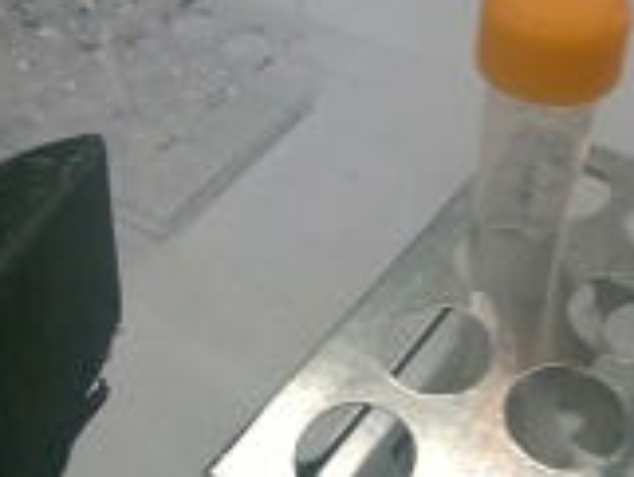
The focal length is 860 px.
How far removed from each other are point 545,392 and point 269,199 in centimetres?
15.7

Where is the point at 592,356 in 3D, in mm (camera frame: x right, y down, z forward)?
(45, 19, 139)

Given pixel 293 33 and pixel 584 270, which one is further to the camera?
pixel 293 33

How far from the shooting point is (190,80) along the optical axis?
0.275m

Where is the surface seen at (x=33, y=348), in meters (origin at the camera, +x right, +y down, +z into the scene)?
(-0.026, 0.010, 0.079)

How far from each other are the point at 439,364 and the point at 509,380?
0.045 feet

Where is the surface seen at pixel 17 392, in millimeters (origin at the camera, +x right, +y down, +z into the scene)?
(-26, 13, 76)

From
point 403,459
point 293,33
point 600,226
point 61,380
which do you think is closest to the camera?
point 61,380

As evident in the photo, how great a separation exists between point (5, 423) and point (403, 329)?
86 mm

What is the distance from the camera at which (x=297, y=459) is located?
136 millimetres

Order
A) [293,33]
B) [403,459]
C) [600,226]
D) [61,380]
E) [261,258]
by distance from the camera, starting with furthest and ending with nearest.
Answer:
[293,33], [261,258], [600,226], [403,459], [61,380]

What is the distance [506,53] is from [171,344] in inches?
6.05

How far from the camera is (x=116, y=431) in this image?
8.87 inches

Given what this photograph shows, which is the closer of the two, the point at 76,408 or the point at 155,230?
the point at 76,408

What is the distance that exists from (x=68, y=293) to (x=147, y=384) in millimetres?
152

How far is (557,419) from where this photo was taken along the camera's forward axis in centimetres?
13.4

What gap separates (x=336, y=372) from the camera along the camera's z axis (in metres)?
0.143

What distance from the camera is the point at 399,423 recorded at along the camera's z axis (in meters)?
0.136

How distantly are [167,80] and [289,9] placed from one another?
0.104m

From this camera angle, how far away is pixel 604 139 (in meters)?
0.285

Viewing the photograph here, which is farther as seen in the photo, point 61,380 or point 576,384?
point 576,384

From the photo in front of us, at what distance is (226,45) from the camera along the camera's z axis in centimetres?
29.1

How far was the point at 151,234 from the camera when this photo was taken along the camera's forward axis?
0.275 metres
